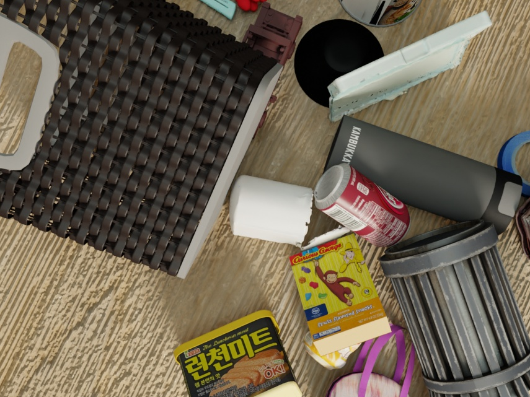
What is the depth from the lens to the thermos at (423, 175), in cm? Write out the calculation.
Edges: (332, 145), (516, 209)
Physical span across the view ≈ 25.0 cm
Span in pixels = sqrt((516 - 332)^2 + (209 - 145)^2) = 195 px
Focal length ≈ 570 px
Distance = focal length * physical span / span in pixels = 570 * 25.0 / 195 = 73.1 cm
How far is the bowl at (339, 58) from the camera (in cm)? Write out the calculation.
Edges: (300, 87), (366, 27)
Physical span across the view ≈ 11.6 cm
Span in pixels = sqrt((366 - 300)^2 + (87 - 27)^2) = 89 px
Distance = focal length * physical span / span in pixels = 570 * 11.6 / 89 = 74.3 cm
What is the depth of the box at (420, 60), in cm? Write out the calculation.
Edges: (329, 98), (491, 24)
Physical span across the view ≈ 22.2 cm
Span in pixels = sqrt((491 - 329)^2 + (98 - 24)^2) = 178 px
Distance = focal length * physical span / span in pixels = 570 * 22.2 / 178 = 71.1 cm
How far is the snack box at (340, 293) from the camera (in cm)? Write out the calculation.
Edges: (322, 244), (359, 344)
Physical span across the view ≈ 13.1 cm
Span in pixels = sqrt((359 - 322)^2 + (344 - 244)^2) = 107 px
Distance = focal length * physical span / span in pixels = 570 * 13.1 / 107 = 69.8 cm
